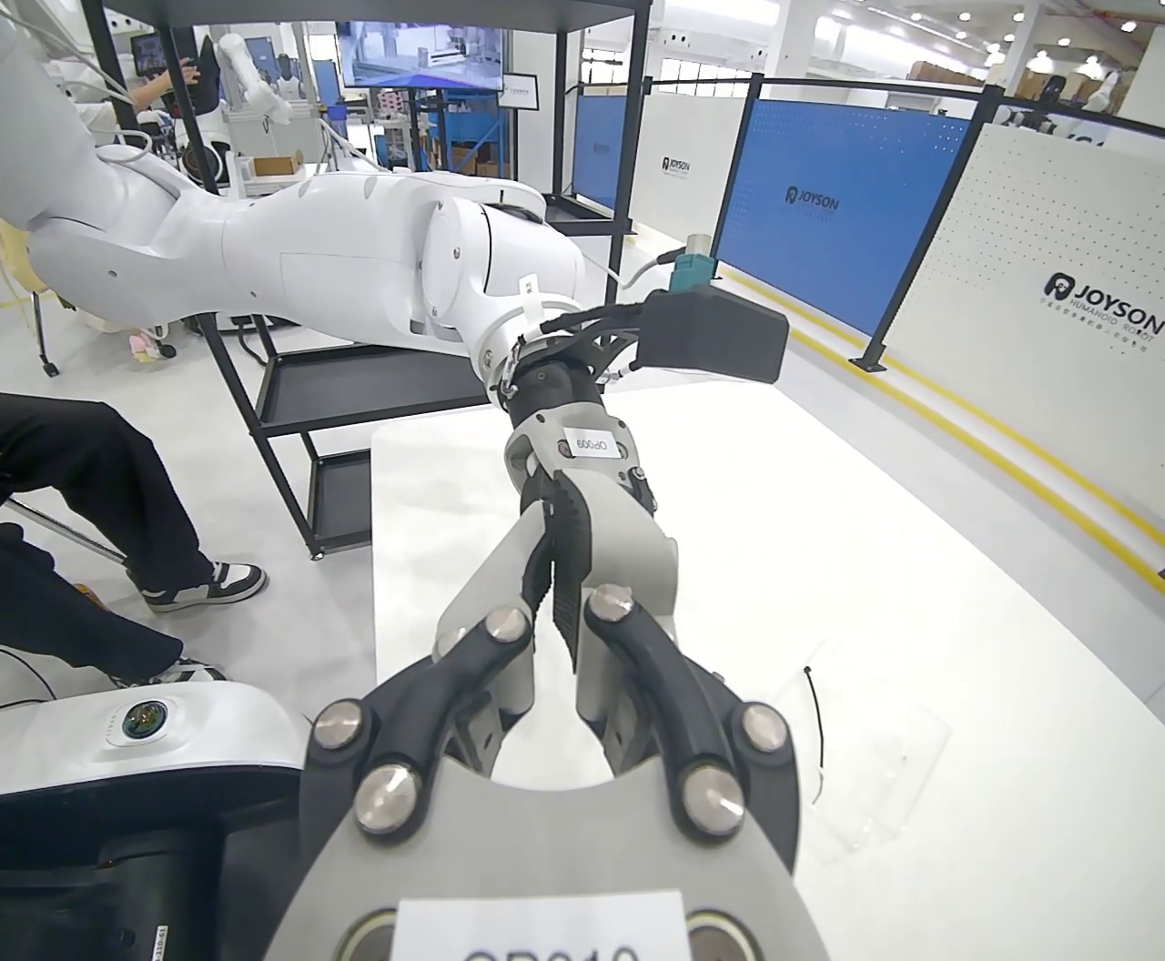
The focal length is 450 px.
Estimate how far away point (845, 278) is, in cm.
171.8
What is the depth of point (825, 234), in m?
1.724
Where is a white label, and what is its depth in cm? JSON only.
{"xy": [604, 925], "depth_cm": 4.6}
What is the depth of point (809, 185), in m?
1.717
